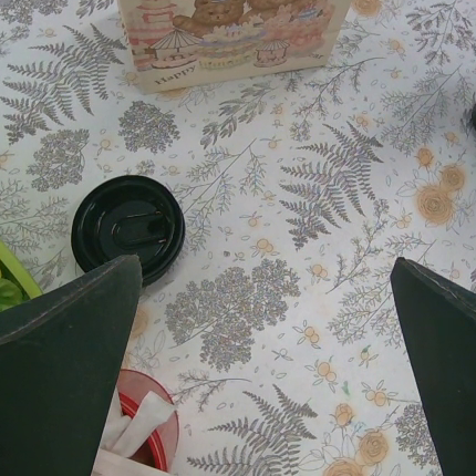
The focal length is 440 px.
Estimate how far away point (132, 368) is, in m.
0.384
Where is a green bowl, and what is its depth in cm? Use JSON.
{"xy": [7, 264], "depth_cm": 31.5}
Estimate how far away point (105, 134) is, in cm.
43.9
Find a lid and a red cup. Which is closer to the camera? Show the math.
Lid: at (130, 216), depth ≈ 37.8 cm
Red cup: at (157, 454), depth ≈ 23.9 cm
Depths: 23.9 < 37.8
Closer: red cup
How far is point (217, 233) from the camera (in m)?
0.429
